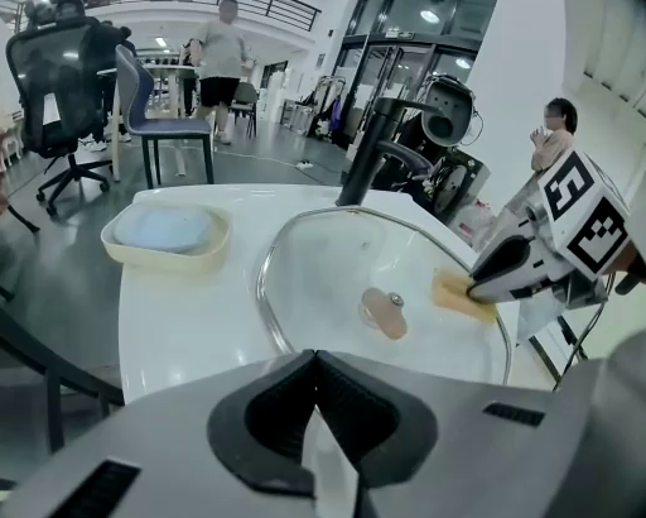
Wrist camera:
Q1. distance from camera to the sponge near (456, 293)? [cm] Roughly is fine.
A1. Approximately 21 centimetres.

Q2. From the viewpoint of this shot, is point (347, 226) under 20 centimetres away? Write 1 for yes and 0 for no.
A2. 0

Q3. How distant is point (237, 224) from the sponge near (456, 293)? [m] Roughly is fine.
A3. Approximately 0.27 metres.

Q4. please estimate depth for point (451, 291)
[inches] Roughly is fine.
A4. Approximately 8 inches.

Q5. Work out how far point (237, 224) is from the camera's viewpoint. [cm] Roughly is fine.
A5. Approximately 19 centimetres.

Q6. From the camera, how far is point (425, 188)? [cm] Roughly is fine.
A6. Approximately 177 centimetres.

